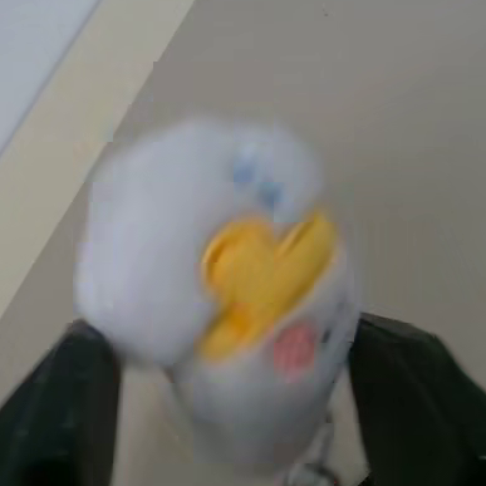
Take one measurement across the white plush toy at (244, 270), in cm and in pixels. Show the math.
Real size ≈ 4.2 cm
Edges: (144, 362), (315, 206)
Size in the image = √((315 − 144)² + (362 − 206)²) = 231 px
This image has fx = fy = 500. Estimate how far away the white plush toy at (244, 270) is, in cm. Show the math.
Distance from the camera = focal length × real size ÷ size in the image = 500 × 4.2 ÷ 231 = 9.1 cm
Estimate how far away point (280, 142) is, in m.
0.096
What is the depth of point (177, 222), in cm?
8.4
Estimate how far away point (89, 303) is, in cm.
8.8
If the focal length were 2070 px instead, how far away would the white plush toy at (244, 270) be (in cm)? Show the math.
Distance from the camera = focal length × real size ÷ size in the image = 2070 × 4.2 ÷ 231 = 37.6 cm
